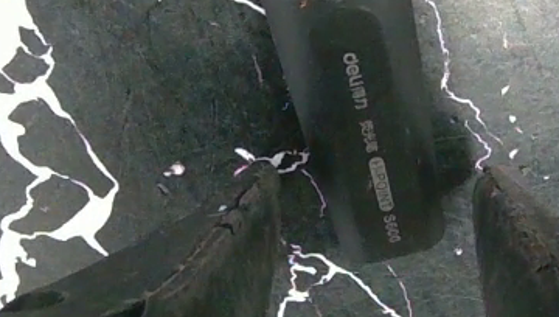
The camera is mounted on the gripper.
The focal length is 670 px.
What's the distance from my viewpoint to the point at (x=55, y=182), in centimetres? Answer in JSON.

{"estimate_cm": 15.4}

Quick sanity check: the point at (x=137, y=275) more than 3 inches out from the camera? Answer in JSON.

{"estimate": true}

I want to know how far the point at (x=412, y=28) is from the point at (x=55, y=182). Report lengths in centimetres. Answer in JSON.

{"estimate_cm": 8.4}

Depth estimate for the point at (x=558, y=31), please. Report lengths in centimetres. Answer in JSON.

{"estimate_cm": 13.5}

